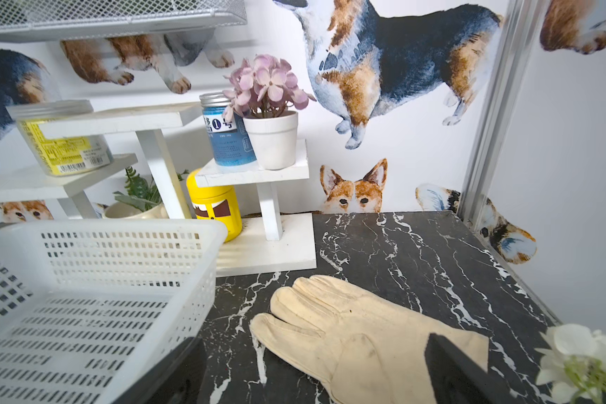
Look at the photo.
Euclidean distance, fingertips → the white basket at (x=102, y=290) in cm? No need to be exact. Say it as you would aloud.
Forty-two centimetres.
